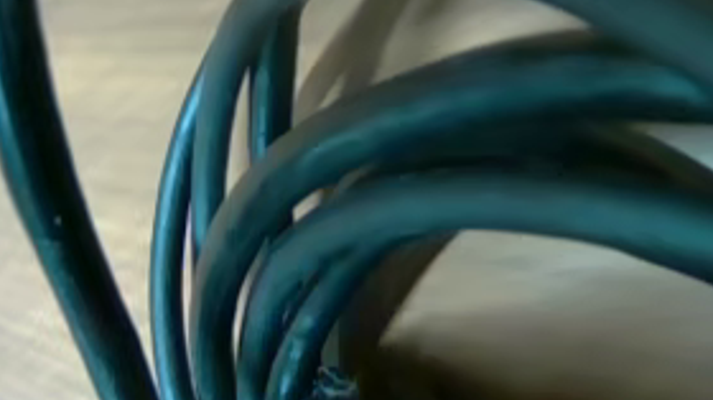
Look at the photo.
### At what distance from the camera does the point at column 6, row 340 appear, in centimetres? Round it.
17

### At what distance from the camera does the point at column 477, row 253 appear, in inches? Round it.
4

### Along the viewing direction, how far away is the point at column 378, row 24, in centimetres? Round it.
9

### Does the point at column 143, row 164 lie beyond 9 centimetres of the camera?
yes

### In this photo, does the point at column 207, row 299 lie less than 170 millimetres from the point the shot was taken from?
yes

